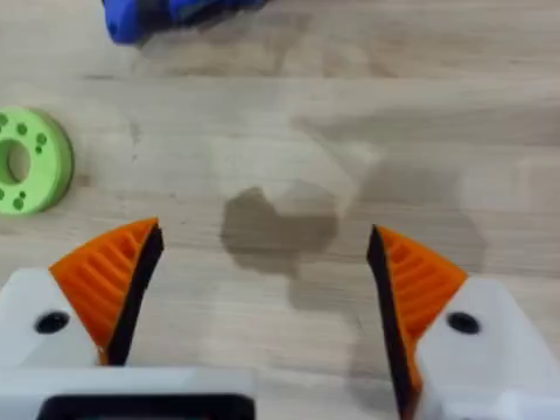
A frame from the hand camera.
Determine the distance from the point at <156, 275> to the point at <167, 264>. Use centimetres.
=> ~1.4 cm.
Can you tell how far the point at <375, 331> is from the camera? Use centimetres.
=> ~33.7 cm.
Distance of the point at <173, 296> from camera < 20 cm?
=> Nope.
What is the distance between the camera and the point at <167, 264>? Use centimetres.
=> ~35.2 cm.
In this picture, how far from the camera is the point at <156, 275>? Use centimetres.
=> ~35.4 cm.
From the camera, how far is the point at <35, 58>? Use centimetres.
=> ~34.6 cm.
